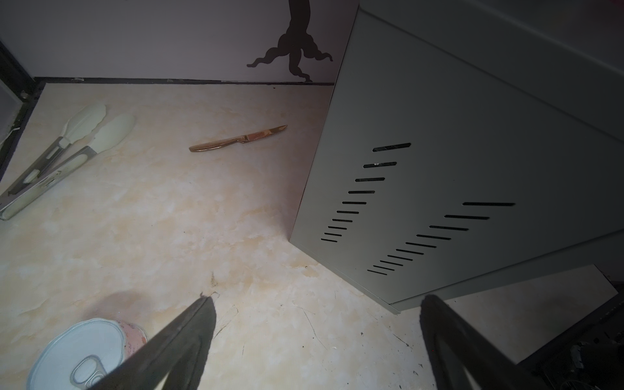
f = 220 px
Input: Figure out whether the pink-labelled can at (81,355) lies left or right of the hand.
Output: left
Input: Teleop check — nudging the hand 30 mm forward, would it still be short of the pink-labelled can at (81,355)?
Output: yep
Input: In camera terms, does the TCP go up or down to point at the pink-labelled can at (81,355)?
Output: down
